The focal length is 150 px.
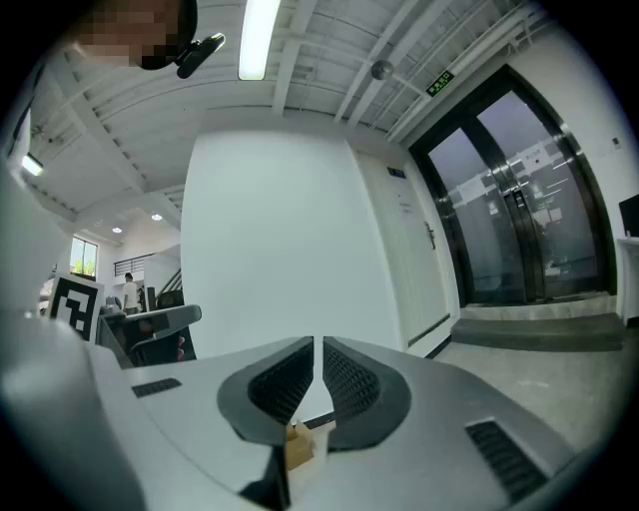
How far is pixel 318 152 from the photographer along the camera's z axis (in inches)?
47.09

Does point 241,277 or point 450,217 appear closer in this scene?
point 241,277

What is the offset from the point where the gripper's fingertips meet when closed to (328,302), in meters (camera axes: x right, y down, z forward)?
(0.073, 0.256, 0.861)

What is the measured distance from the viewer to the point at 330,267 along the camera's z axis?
1.018 m

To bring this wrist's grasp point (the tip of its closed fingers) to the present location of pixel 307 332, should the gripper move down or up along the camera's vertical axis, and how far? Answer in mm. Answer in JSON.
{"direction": "down", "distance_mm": 430}

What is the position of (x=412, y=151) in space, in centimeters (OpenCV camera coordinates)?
(138.2, -154.7, 174.3)

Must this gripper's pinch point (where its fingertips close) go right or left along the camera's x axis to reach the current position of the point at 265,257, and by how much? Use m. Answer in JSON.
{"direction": "left", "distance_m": 0.325}

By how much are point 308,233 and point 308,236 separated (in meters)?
0.022

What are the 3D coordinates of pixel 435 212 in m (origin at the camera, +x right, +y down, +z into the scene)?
(1.516, -0.572, 1.629)

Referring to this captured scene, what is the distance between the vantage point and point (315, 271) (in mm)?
979

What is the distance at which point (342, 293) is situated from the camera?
1.009 meters

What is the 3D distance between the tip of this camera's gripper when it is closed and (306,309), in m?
0.860

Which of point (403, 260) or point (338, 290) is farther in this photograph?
point (403, 260)

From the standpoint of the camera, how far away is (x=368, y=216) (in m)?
1.211

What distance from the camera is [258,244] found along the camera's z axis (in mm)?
903

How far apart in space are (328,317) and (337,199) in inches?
34.90

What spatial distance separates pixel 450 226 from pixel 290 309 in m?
2.144

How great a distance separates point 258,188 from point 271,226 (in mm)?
308

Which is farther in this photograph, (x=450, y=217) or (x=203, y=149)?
(x=450, y=217)

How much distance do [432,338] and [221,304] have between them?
1.917 metres

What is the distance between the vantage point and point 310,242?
1.009 m

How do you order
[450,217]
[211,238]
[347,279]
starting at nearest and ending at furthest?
[211,238], [347,279], [450,217]

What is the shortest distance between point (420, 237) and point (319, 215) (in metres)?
1.175

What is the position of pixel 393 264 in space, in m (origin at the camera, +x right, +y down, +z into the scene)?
(0.664, 0.079, 1.255)

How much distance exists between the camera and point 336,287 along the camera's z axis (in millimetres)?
1004

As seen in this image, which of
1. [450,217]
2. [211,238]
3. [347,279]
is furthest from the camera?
[450,217]

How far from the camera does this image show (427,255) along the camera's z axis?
4.754ft
